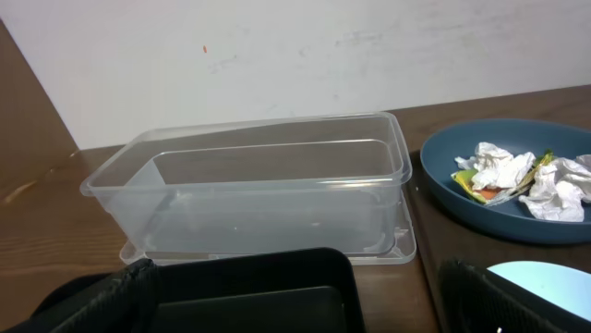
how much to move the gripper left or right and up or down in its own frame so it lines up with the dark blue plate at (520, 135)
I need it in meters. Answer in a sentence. It's 0.286m to the right and 0.059m down in the gripper's frame.
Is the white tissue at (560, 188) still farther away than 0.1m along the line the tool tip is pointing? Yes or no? yes
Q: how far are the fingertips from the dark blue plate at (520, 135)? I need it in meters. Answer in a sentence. I'd put it at 0.413m.
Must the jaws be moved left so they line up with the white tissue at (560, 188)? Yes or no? no
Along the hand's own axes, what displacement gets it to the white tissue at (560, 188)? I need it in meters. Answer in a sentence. In the end effector's own frame, reaching the white tissue at (560, 188) takes a move of 0.263m to the right, 0.077m down and 0.187m forward.
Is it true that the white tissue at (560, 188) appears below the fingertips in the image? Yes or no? No.
